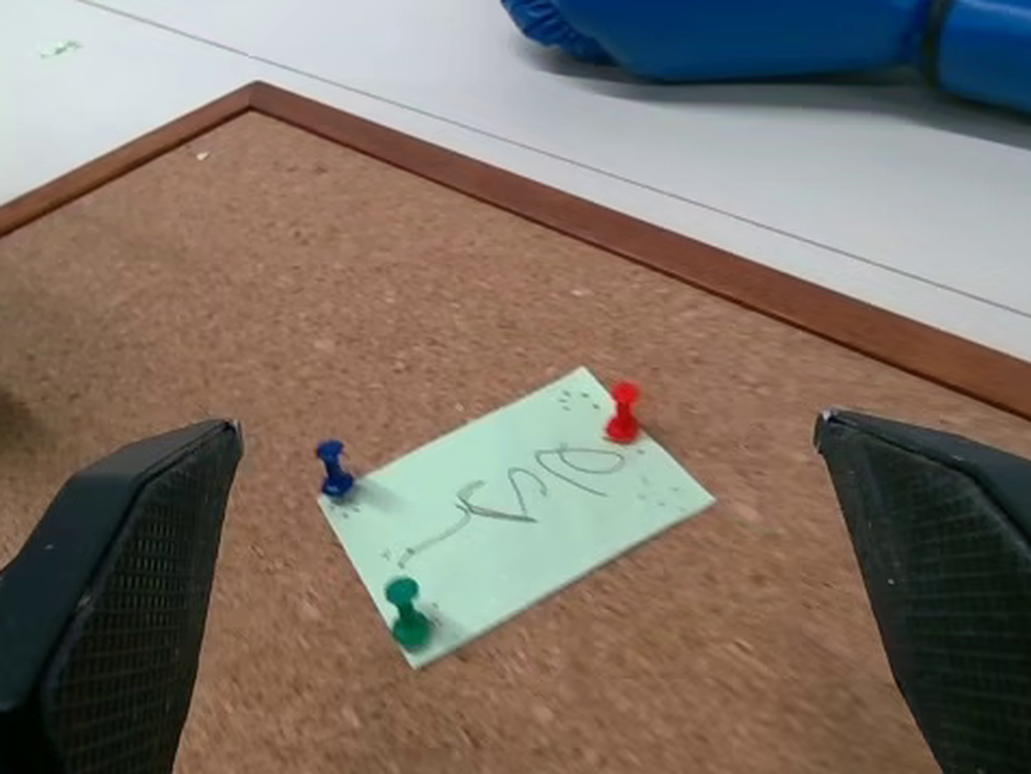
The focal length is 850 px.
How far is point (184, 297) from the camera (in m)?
0.268
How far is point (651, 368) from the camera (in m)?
0.225
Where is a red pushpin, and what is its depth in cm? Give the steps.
Pixel: (623, 411)
Opposite edges: (623, 381), (623, 444)
Apparent span = 444 − 381 = 63 px
True span ≈ 1.6 cm
Depth = focal length × true span ÷ apparent span = 850 × 1.6 ÷ 63 = 21.6 cm
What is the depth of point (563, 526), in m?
0.190
